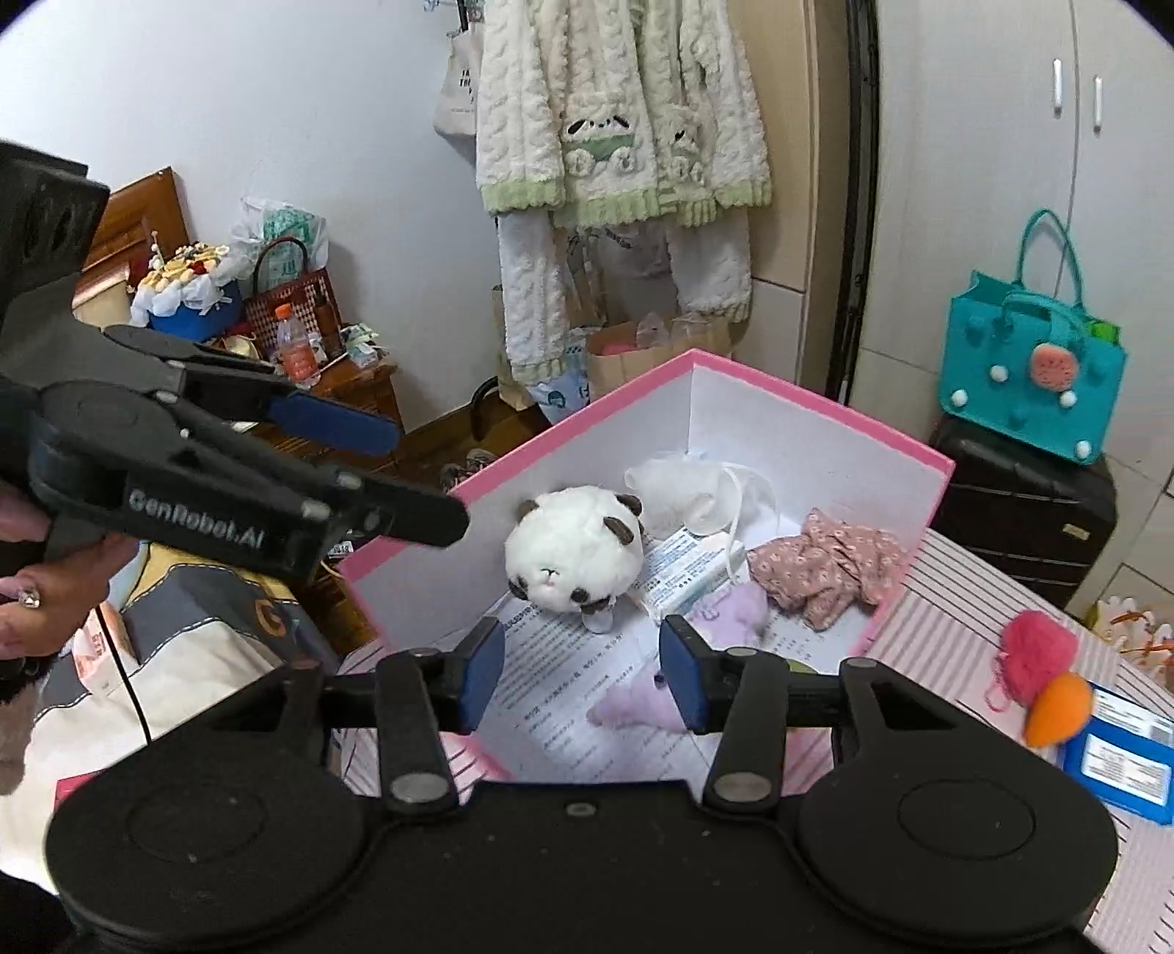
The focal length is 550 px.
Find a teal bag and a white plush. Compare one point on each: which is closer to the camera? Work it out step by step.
Teal bag: pixel (1033, 369), depth: about 55.4 cm
White plush: pixel (569, 558), depth: about 29.2 cm
Compare the depths: 29.2 < 55.4
Answer: white plush
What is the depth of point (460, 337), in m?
1.53
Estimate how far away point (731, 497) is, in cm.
36.3
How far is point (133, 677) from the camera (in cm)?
58.6
